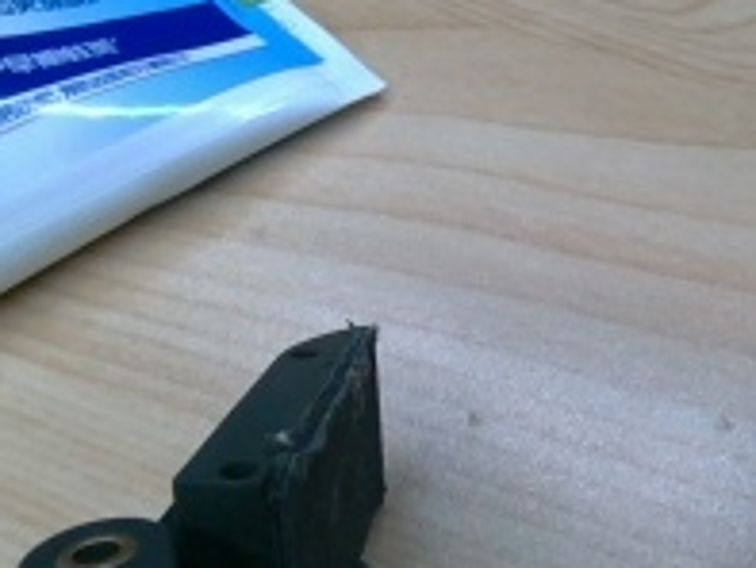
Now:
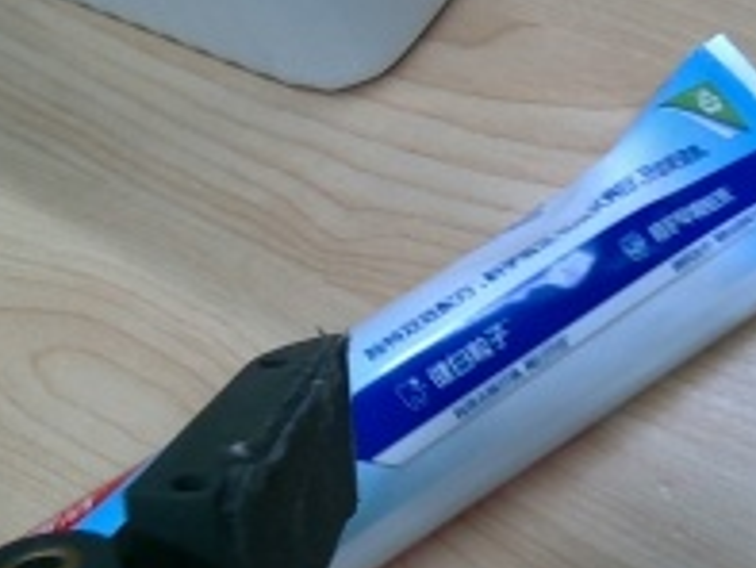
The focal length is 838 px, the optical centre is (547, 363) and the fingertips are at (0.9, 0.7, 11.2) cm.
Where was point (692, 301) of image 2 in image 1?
[20, 170]
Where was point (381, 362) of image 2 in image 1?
out of view
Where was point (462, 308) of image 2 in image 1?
out of view
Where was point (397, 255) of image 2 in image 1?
out of view
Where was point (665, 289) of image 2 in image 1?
out of view
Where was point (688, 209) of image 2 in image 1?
[33, 56]
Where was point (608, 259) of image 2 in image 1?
out of view
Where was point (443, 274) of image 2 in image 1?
out of view
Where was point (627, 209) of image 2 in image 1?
out of view
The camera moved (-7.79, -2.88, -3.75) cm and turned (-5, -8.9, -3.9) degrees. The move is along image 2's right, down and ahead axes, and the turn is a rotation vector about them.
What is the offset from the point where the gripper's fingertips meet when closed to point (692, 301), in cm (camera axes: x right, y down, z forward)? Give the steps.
In image 1: (20, 170)
Lens distortion: small
Without the rotation = (20, 170) rotated by (5, 8.9, 3.9) degrees = (192, 80)
Parallax in x = 192 - 692 = -500 px
Pixels from centre = 192 - 547 = -355 px
Depth = (focal length * move right - pixels from centre * move ahead) / parallax = (838 * (-7.79) - (-355) * (-3.75)) / (-500) = (-6528.02 - 1331.25) / (-500) = -7859.27 / (-500) = 15.7 cm
Right of the camera = (x - centre x) * depth / focal length = (692 - 547) * 15.7 / 838 = 2.7 cm
Down from the camera = (y - centre y) * depth / focal length = (301 - 363) * 15.7 / 838 = -1.2 cm
From the fingertips = (right, down, depth) - fingertips = (2.7, -1.2, 15.7) - (0.9, 0.7, 11.2) = (1.8, -1.9, 4.5) cm
If I closed now, would that point be between the fingertips? no
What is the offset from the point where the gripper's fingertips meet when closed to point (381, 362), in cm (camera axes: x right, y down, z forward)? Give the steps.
In image 1: out of view, so can't triangulate
Depth by eye ≈ 14.3 cm
Right of the camera = (x - centre x) * depth / focal length = (381 - 547) * 14.3 / 838 = -2.8 cm
Down from the camera = (y - centre y) * depth / focal length = (362 - 363) * 14.3 / 838 = 0.0 cm
From the fingertips = (right, down, depth) - fingertips = (-2.8, 0.0, 14.3) - (0.9, 0.7, 11.2) = (-3.7, -0.7, 3.1) cm
If I closed now, would that point be between the fingertips? no
